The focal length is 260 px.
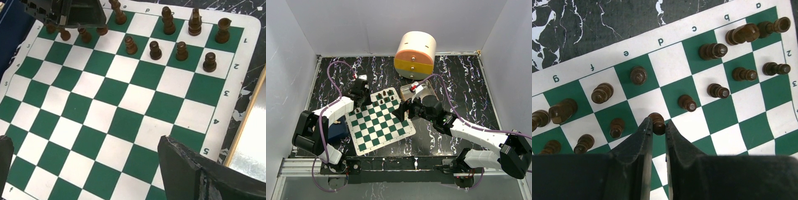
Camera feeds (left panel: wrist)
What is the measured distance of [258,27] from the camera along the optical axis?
0.347 metres

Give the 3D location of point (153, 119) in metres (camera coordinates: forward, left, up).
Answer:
(0.325, -0.024, -0.024)

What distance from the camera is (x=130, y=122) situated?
33.0 cm

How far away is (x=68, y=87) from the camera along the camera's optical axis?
0.370m

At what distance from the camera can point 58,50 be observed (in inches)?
15.81

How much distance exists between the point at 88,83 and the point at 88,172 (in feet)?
0.405

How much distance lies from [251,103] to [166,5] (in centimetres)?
20.2

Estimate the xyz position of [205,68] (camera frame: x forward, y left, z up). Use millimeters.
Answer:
(336, -86, 38)

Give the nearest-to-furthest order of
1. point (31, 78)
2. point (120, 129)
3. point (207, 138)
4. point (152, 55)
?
point (207, 138) < point (120, 129) < point (152, 55) < point (31, 78)

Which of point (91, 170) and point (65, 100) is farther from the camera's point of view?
point (65, 100)

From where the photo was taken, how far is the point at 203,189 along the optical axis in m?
0.090

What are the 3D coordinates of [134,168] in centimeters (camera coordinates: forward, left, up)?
(30.7, -0.1, -8.0)

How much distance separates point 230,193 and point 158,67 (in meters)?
0.288

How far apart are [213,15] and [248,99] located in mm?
126

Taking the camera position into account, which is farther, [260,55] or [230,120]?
[260,55]

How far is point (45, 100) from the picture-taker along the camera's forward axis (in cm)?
37.0

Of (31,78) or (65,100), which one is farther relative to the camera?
(31,78)

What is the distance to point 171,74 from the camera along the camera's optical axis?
1.135ft

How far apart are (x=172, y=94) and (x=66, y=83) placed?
15.1 cm

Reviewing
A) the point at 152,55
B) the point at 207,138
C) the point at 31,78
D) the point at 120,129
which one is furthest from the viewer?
the point at 31,78

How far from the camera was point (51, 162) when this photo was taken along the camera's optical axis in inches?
13.01

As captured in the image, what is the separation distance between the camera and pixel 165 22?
0.353 meters

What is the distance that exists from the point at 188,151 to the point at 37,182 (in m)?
0.266
